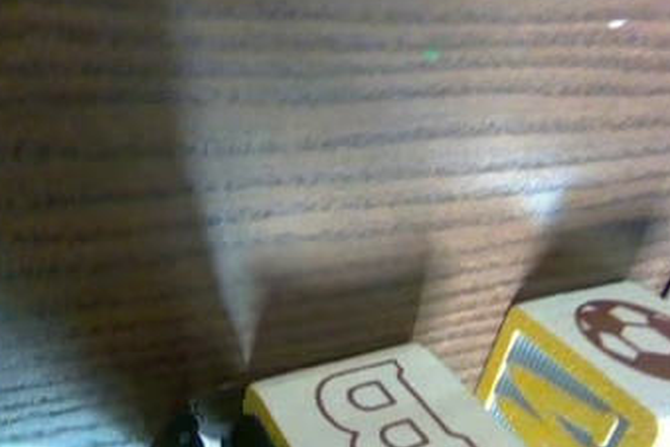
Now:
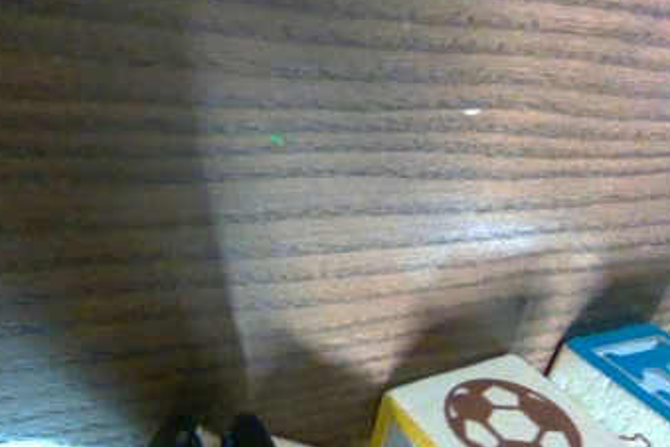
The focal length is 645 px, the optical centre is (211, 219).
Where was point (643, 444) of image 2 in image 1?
out of view
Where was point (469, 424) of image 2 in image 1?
[604, 336]
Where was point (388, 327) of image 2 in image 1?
[518, 250]
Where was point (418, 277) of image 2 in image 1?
[549, 199]
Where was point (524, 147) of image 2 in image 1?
[662, 60]
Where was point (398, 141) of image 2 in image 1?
[543, 56]
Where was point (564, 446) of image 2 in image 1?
out of view
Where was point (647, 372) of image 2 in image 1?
out of view
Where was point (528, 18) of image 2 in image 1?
out of view
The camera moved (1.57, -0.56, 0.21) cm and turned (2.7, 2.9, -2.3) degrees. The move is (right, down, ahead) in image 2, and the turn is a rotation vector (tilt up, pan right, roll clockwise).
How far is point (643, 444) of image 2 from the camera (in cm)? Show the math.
Match in image 1: out of view, so can't triangulate
Depth by eye ≈ 11.3 cm
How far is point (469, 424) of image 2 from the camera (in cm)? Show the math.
Match in image 1: (604, 336)
Lens distortion: small
Corrected for the turn = (604, 336) rotated by (-2.7, -2.9, 2.3) degrees = (559, 379)
Shift in x = 559 - 469 = 90 px
Pixels from centre = 559 - 211 = 348 px
Depth = (focal length × move right - pixels from centre × move ahead) / shift = (645 × 1.57 - 348 × 0.21) / 90 = (1012.65 - 73.08) / 90 = 939.57 / 90 = 10.4 cm
